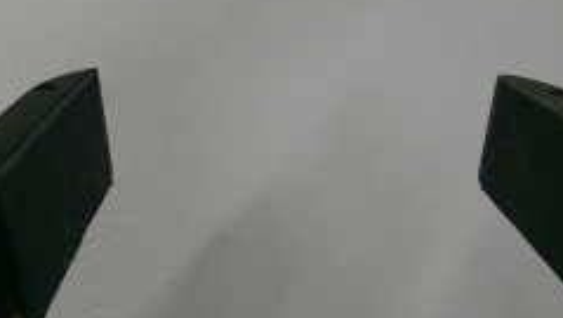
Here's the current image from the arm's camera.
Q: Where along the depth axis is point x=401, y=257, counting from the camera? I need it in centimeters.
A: around 14.8 centimeters
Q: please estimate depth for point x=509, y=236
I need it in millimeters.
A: around 151 millimeters
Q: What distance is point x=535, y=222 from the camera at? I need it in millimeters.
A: around 94 millimeters
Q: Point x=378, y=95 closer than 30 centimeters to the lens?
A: yes
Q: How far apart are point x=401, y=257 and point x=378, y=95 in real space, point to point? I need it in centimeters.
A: around 5.3 centimeters
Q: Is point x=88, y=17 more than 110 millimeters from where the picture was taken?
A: yes
